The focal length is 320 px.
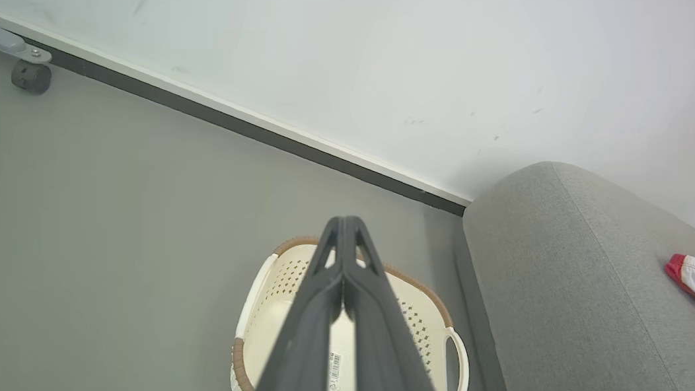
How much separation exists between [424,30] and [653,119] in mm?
573

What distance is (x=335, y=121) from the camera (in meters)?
0.73

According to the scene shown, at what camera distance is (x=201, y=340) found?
1.479ft

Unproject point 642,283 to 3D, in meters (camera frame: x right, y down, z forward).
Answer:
(0.417, 0.123, 0.434)

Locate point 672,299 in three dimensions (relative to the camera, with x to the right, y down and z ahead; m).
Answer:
(0.453, 0.144, 0.421)

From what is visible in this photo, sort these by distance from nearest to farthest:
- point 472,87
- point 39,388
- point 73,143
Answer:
1. point 39,388
2. point 73,143
3. point 472,87

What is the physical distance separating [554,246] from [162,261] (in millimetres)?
641

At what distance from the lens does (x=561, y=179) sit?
589 mm

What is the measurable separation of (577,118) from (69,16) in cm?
105.7

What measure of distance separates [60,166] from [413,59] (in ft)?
2.18

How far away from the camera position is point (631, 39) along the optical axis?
0.60m

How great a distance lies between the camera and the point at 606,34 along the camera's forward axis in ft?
1.95

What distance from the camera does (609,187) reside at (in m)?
0.60

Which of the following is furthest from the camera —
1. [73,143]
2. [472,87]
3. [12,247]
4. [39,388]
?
[472,87]

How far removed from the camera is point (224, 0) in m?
0.57

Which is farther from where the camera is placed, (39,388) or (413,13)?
(413,13)

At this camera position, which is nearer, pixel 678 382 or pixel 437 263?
pixel 678 382

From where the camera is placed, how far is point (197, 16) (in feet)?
1.94

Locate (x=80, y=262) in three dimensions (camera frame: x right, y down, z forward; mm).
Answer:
(-392, 98, 444)

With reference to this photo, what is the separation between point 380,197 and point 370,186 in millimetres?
38

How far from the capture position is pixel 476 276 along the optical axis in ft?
2.09

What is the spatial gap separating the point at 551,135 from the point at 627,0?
0.28 meters
